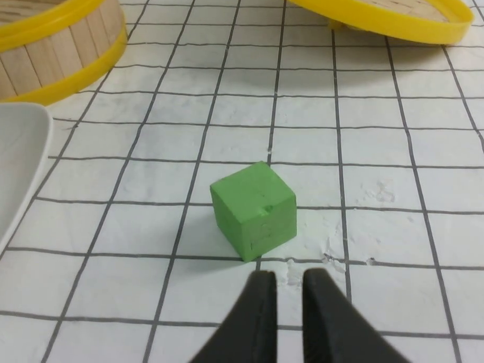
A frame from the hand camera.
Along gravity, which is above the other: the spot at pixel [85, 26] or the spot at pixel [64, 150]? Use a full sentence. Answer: Of the spot at pixel [85, 26] and the spot at pixel [64, 150], the spot at pixel [85, 26] is higher.
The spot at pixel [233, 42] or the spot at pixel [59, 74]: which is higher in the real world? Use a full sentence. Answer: Of the spot at pixel [233, 42] and the spot at pixel [59, 74], the spot at pixel [59, 74] is higher.
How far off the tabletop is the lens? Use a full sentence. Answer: The camera is 8.3 inches above the tabletop.
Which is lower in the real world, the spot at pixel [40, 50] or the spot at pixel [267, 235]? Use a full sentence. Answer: The one that's lower is the spot at pixel [267, 235].
